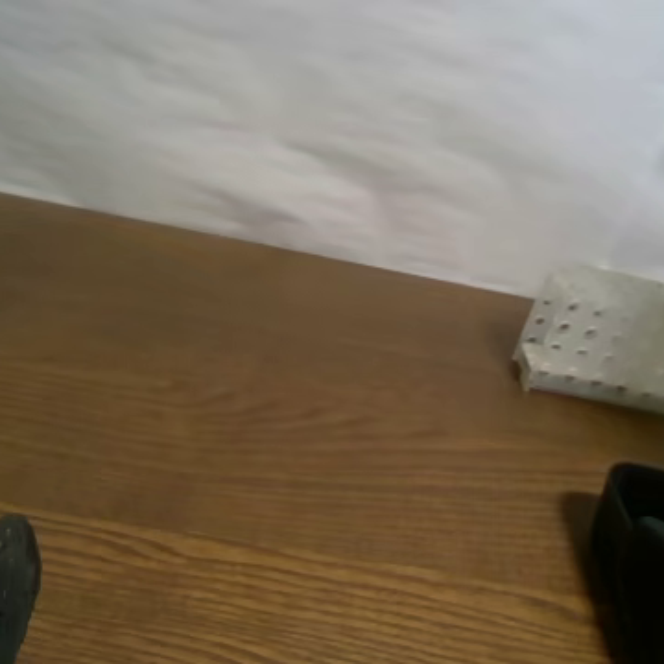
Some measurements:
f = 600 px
Is the white perforated plastic rack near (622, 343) inside 90 centimeters of the manipulator's finger tips? yes
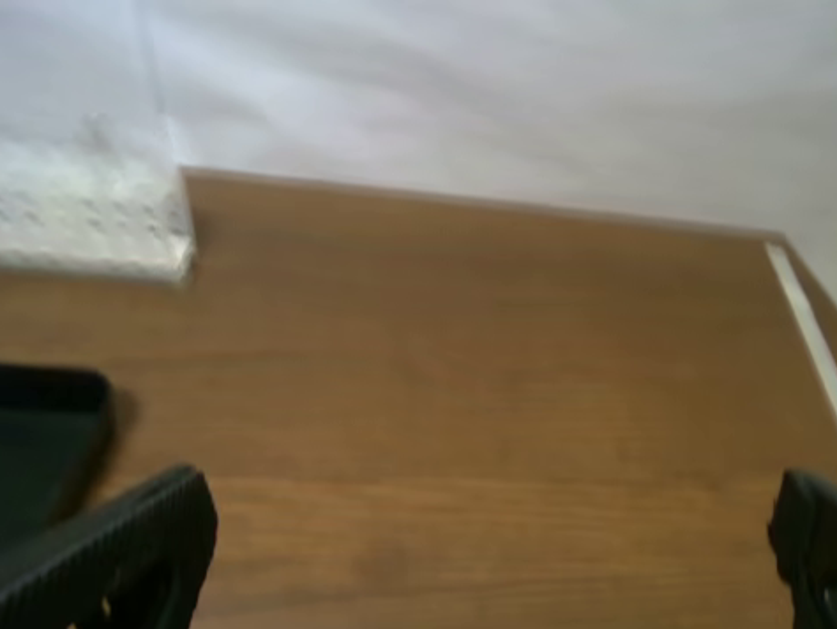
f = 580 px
Is the black tray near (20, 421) inside 60 centimeters of the manipulator's finger tips? yes
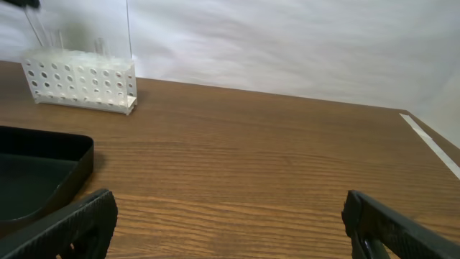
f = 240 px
Is the black tray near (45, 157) inside 20 centimeters of the manipulator's finger tips? no
